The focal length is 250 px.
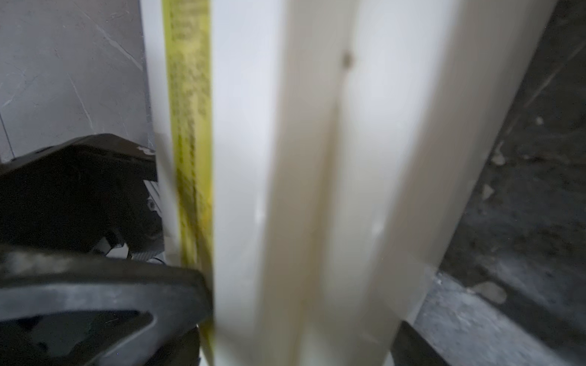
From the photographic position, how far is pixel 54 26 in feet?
1.273

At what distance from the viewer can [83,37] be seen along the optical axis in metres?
0.410

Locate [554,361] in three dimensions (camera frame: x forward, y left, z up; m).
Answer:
(0.084, -0.094, -0.060)

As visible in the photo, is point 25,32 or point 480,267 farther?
point 25,32

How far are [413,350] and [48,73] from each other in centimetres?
56.8

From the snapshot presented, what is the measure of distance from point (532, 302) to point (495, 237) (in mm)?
24

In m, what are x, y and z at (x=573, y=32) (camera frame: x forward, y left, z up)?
(0.071, -0.083, 0.041)

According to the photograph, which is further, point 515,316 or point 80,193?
point 80,193

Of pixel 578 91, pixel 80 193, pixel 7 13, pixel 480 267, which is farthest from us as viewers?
pixel 7 13

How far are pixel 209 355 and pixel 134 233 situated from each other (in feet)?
0.279

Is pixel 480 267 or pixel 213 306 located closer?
pixel 213 306

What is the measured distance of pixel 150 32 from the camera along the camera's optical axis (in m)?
0.085

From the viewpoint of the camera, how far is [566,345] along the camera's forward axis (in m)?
0.081

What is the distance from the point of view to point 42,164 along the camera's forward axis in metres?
0.111

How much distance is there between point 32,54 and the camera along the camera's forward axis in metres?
0.388

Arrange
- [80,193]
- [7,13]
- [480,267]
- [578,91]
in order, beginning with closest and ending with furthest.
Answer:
[578,91] < [480,267] < [80,193] < [7,13]

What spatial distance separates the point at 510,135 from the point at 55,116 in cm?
58.7

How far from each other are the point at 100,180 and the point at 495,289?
0.608 feet

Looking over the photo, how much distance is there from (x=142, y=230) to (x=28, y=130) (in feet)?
1.486

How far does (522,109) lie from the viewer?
0.266 ft

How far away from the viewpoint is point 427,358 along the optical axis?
0.228 feet

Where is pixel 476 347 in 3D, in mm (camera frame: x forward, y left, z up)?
(103, -79, -66)

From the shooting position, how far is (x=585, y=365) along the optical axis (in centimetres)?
7.8
